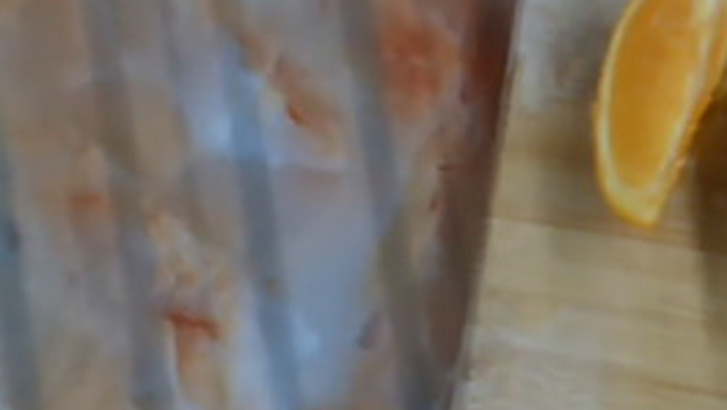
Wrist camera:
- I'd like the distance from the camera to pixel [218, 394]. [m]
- approximately 0.383 m
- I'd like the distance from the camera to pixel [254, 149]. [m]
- approximately 0.386 m
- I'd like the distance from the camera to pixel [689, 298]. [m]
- approximately 0.359 m
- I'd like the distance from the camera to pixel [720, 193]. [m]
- approximately 0.359 m
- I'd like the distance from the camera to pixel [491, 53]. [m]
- approximately 0.383 m
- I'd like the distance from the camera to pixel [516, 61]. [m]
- approximately 0.367 m
